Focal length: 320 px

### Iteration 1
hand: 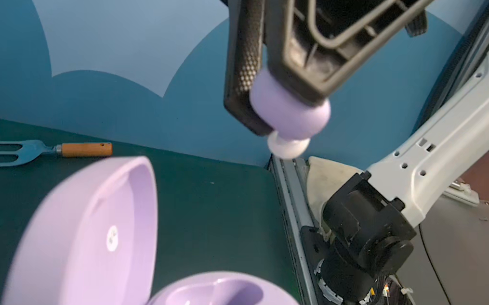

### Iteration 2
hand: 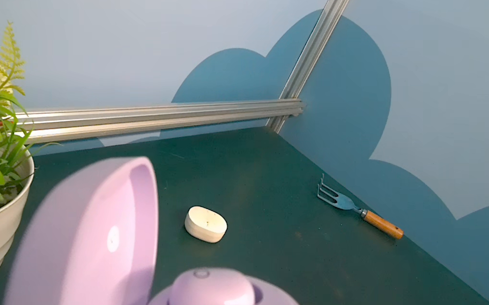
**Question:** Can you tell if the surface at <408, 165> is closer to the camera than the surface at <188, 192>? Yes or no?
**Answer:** no

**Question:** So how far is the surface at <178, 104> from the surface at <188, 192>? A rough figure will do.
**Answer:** The actual distance between the surface at <178, 104> and the surface at <188, 192> is close to 144 mm.

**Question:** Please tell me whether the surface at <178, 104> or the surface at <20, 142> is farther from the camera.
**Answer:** Between the surface at <178, 104> and the surface at <20, 142>, the one lying at greater depth is the surface at <178, 104>.

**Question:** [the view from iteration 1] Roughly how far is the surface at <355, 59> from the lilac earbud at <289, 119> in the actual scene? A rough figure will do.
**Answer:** The direct distance between the surface at <355, 59> and the lilac earbud at <289, 119> works out to 23 mm.

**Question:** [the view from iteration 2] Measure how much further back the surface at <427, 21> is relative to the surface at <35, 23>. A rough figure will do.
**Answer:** How much farther the surface at <427, 21> is than the surface at <35, 23> from the camera: 369 mm.

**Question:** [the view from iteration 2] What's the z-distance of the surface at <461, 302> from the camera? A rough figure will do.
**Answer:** The surface at <461, 302> sits 646 mm from the camera.

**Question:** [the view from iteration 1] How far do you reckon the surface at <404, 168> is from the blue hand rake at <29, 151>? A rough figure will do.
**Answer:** Going straight from the surface at <404, 168> to the blue hand rake at <29, 151> covers 534 mm.

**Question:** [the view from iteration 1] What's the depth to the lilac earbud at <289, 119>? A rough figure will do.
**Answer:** The lilac earbud at <289, 119> has a depth from the camera of 82 mm.

